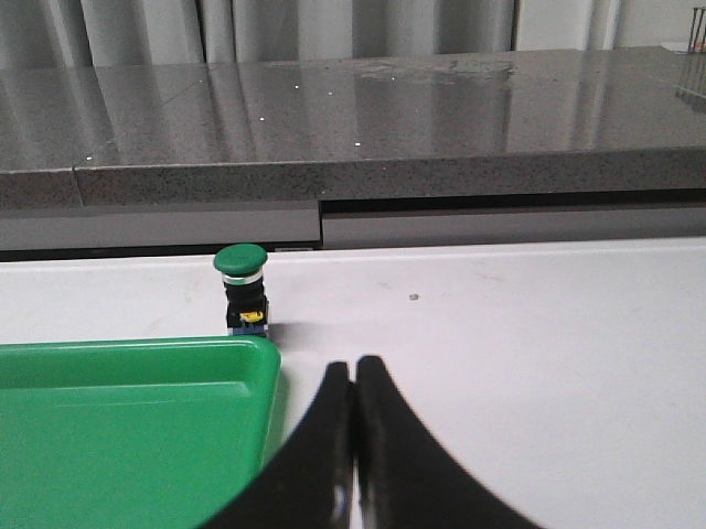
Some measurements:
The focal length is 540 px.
Operator: How far the fingers are from the green tray at 134,355?
(A) 12.3 in
(B) 21.4 in
Robot: A
Operator: Along the gripper's forward direction, how far do the fingertips have left to the green button at 242,289?
(A) 6.5 in
(B) 10.2 in
(C) 2.6 in
(D) 4.1 in
Robot: B
Operator: aim check on the green button at 242,289, tolerance 2 in
(A) No
(B) Yes
Robot: A
